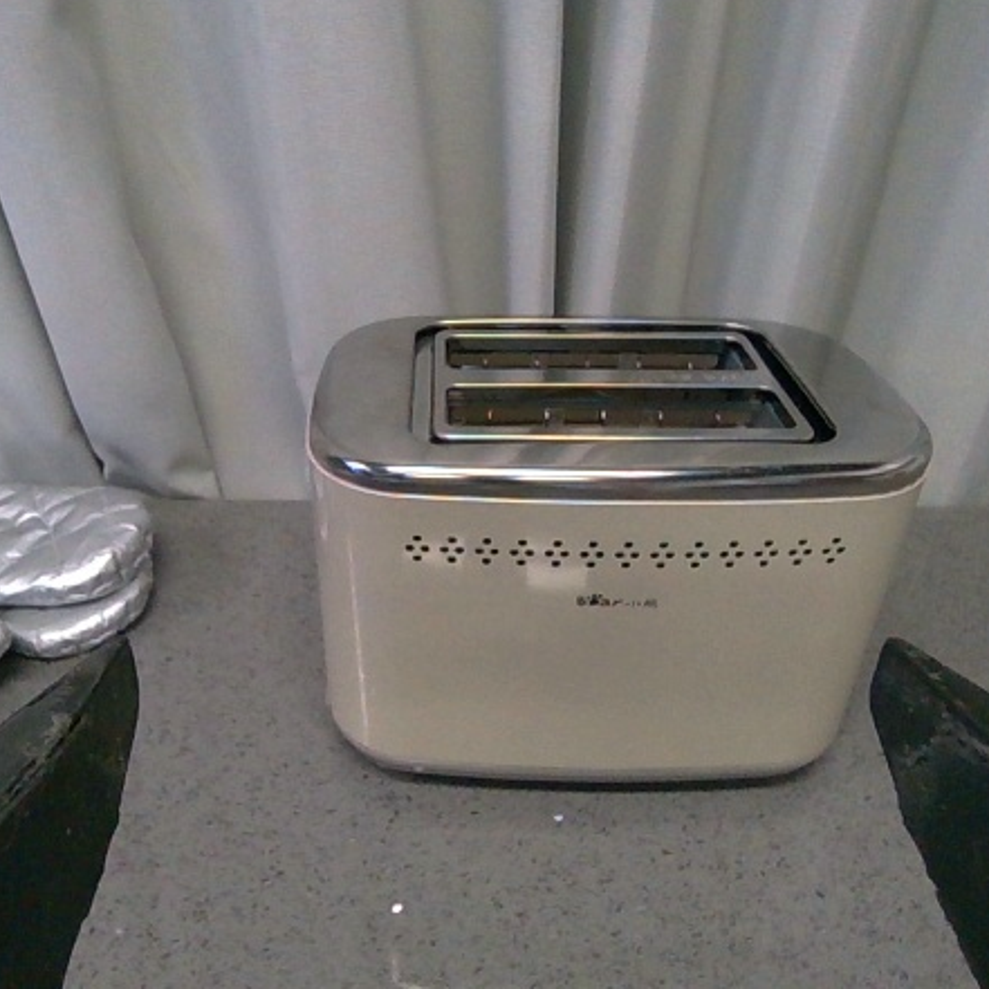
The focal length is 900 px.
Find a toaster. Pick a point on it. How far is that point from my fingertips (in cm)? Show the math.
Where the fingertips would meet: at (484, 661), depth ≈ 10.0 cm
Toaster: at (608, 539), depth ≈ 33.5 cm
Ahead = object depth − fingertip depth = 33.5 − 10.0 = 23.5 cm
Right of the fingertips ≈ 6.5 cm
Down from the fingertips ≈ 0.7 cm
Distance = √(ahead² + right² + down²) = √(23.5² + 6.5² + 0.7²) = 24.4 cm
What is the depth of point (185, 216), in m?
0.563
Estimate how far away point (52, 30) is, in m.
0.470
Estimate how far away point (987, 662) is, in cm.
49.4
